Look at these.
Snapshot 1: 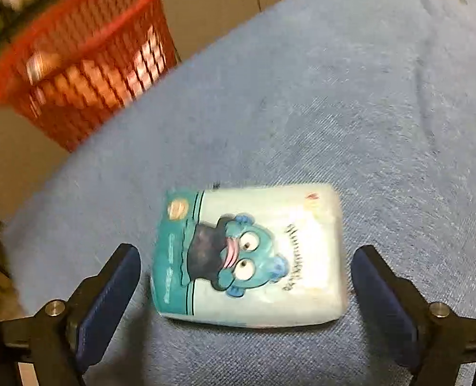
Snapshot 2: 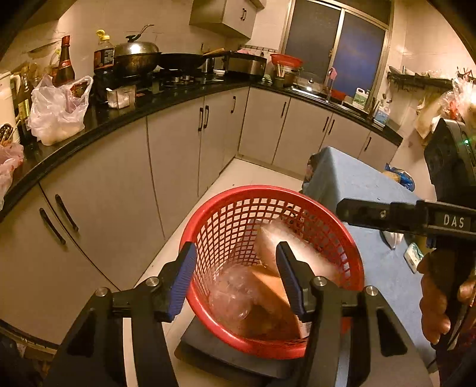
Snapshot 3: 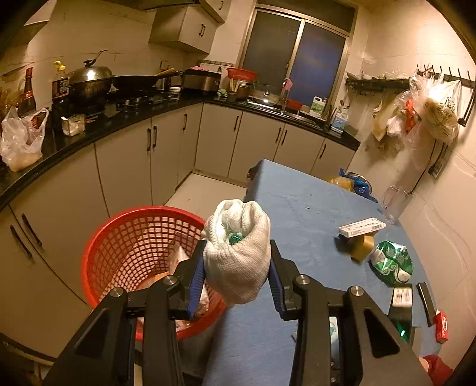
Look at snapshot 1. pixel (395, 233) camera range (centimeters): 11.0
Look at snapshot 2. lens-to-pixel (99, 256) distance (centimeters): 47.1
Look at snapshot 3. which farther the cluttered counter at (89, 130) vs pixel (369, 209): pixel (369, 209)
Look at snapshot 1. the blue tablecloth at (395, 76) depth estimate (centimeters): 15.3
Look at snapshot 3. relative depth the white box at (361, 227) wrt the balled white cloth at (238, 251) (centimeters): 25.5
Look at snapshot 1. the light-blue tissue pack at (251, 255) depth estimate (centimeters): 9.9
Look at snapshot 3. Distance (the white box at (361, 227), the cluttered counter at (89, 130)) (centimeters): 88.5
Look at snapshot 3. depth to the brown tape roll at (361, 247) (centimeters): 33.4
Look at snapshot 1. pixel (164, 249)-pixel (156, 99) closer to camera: pixel (164, 249)
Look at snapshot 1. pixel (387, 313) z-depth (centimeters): 7.7
